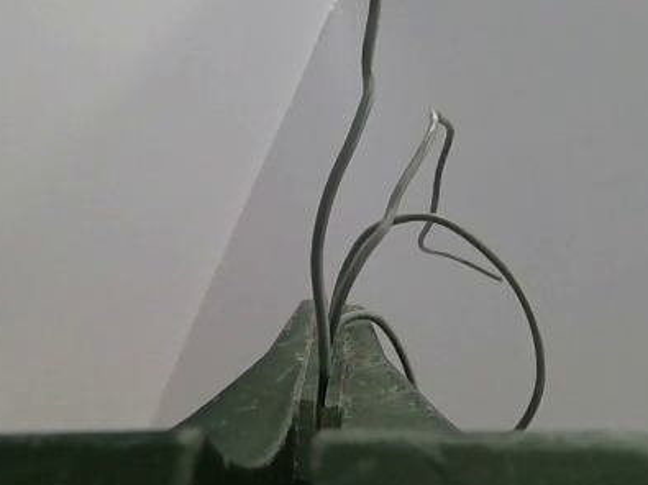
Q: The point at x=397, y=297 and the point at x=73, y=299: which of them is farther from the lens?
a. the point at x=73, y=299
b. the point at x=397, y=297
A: b. the point at x=397, y=297
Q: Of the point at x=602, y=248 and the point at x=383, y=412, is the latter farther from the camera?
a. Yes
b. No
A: b. No
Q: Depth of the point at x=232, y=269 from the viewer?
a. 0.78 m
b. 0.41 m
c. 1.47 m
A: a. 0.78 m
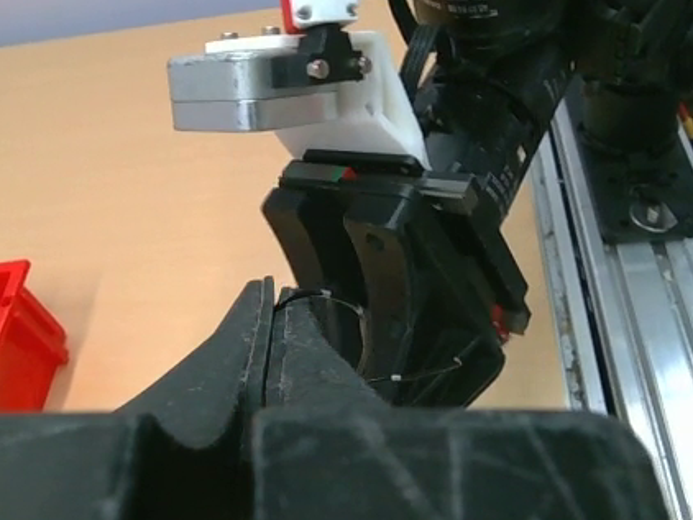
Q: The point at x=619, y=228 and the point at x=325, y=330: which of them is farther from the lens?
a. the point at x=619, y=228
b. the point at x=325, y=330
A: a. the point at x=619, y=228
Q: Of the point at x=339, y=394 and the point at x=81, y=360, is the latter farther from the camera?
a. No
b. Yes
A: b. Yes
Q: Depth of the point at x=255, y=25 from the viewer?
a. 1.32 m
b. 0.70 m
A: b. 0.70 m
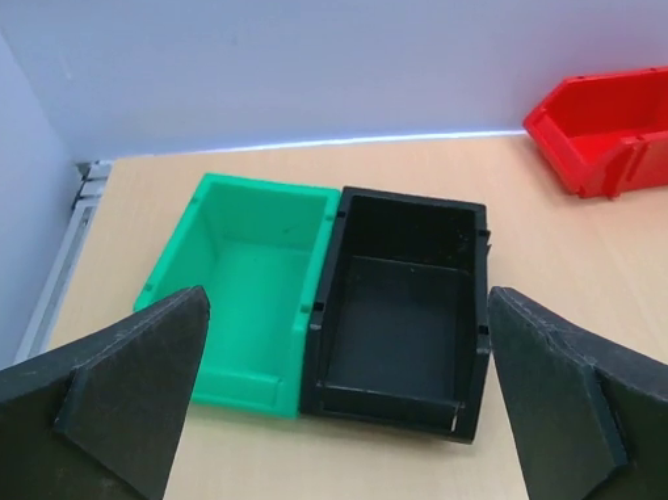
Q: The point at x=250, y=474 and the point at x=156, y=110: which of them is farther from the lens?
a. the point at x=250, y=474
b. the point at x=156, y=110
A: b. the point at x=156, y=110
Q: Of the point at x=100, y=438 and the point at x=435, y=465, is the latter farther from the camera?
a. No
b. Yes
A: b. Yes
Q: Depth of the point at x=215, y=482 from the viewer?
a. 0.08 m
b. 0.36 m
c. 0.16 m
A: b. 0.36 m
